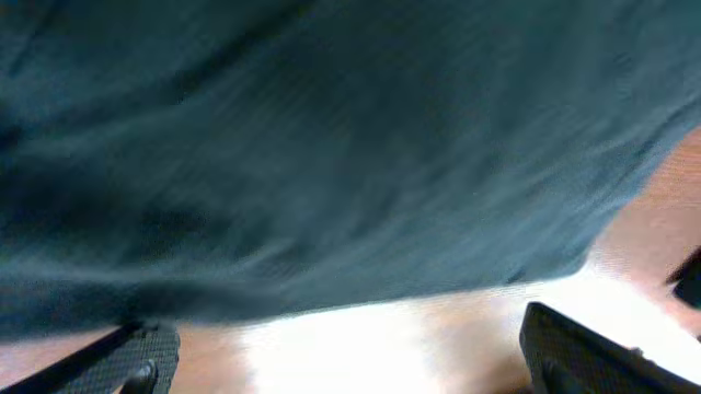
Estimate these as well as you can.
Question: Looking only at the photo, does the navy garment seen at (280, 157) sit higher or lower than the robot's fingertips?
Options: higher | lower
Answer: higher

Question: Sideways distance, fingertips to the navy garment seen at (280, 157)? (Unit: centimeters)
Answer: 1.5 centimetres to the left

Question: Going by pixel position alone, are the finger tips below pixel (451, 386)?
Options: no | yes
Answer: no

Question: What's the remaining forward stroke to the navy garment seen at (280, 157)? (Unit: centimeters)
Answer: 0.6 centimetres

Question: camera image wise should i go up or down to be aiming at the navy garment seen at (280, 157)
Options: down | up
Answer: up

